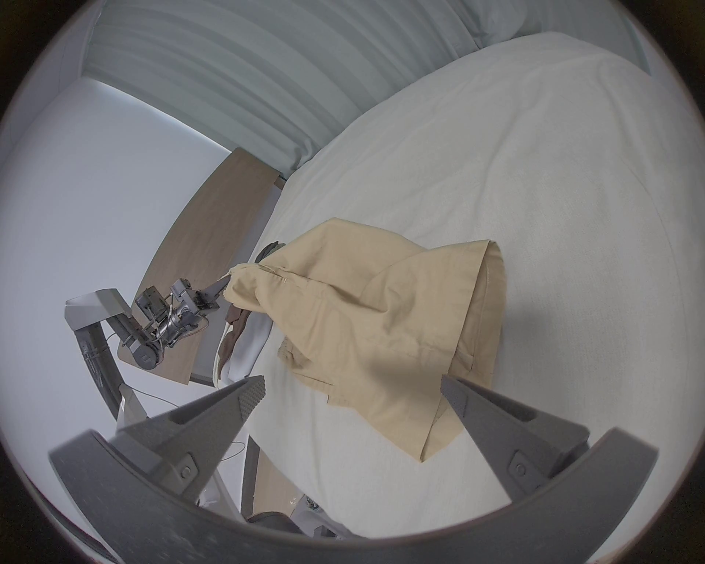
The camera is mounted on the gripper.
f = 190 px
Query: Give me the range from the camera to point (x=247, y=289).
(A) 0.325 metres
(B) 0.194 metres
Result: A
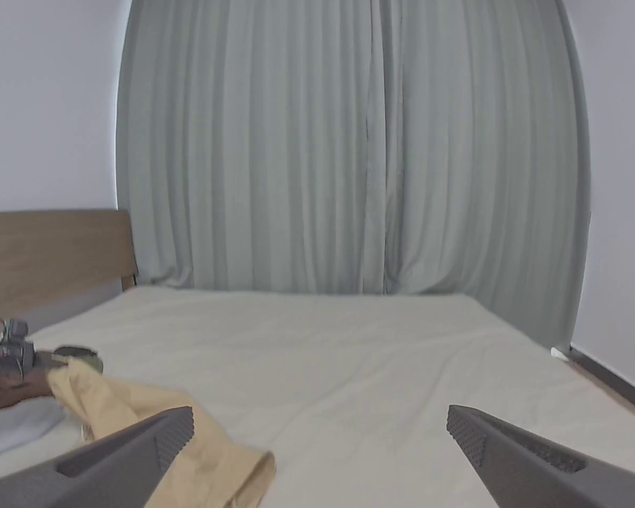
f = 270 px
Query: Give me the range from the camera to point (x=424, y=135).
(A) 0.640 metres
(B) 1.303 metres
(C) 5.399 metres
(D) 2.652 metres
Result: B
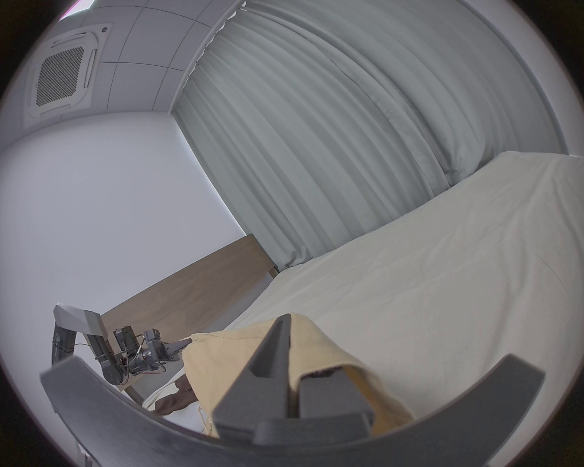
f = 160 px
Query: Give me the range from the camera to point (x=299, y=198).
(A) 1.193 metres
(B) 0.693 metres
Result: A
